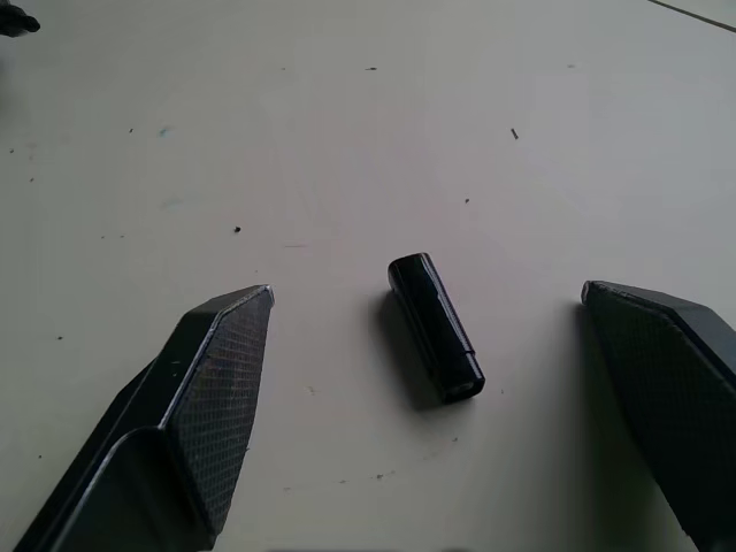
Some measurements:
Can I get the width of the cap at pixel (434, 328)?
1.0 cm

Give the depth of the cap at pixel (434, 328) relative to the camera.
9.7 cm

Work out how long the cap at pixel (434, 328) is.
3.5 cm

